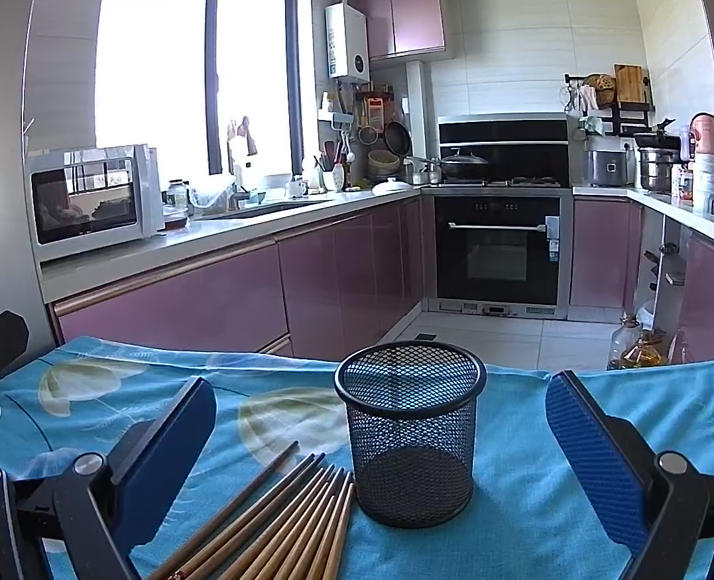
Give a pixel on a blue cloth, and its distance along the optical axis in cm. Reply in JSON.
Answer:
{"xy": [542, 551], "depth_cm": 18.9}

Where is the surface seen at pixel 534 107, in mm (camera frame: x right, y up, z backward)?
(1220, 1251, -2416)

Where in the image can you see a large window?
(191, 67)

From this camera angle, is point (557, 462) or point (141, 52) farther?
point (141, 52)

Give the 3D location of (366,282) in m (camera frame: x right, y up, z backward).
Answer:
(0.042, 0.036, -1.851)

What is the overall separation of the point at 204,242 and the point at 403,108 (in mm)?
2315

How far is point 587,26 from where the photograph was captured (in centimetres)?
204.9

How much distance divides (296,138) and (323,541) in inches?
99.19

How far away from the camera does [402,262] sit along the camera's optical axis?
2270 mm

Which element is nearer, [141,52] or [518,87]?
[141,52]

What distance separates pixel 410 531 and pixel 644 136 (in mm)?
2097

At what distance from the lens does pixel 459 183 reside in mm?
2406

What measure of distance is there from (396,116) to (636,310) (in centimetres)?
211.8

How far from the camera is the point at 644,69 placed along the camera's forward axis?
1.94m

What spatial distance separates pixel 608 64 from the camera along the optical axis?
207.1cm

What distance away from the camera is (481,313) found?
2.47 m

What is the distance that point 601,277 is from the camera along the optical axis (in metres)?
2.06

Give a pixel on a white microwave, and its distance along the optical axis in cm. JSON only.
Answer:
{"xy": [95, 203], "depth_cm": 84.0}

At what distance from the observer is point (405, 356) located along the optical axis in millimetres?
271

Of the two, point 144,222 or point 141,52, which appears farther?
point 141,52
